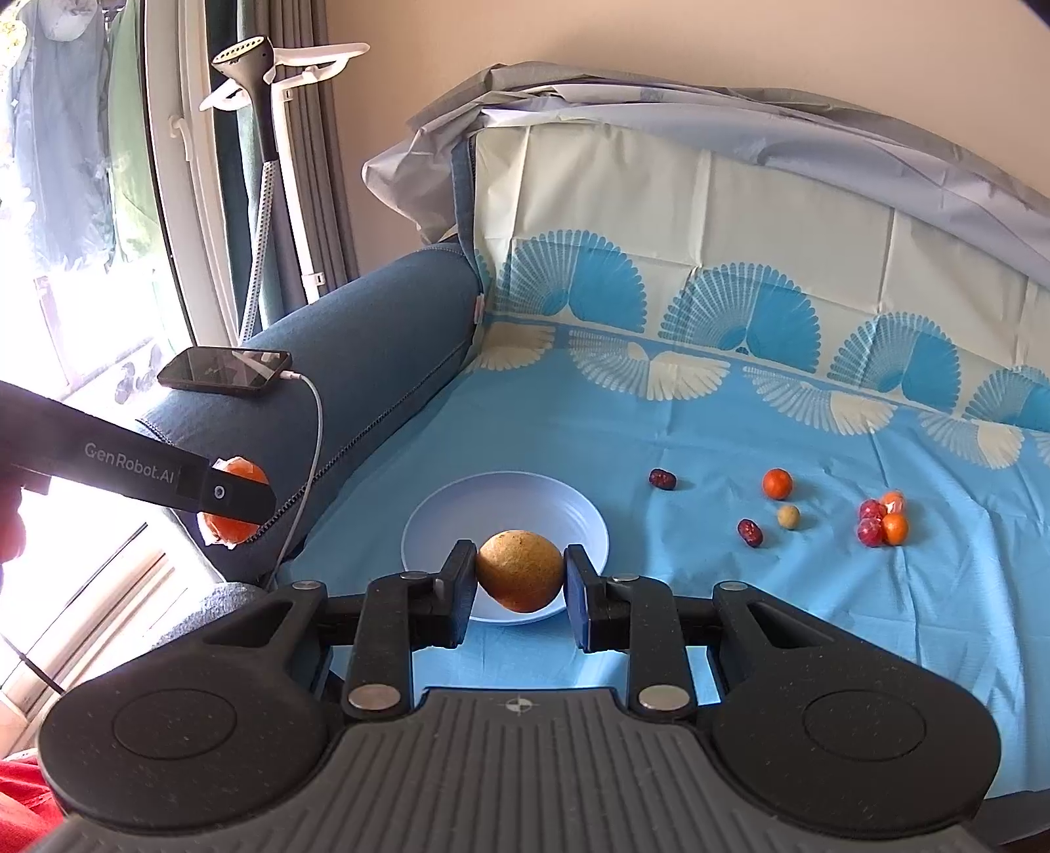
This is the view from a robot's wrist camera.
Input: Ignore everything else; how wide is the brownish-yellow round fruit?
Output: 2.4 cm
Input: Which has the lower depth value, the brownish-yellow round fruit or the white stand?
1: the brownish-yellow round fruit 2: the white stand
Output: 1
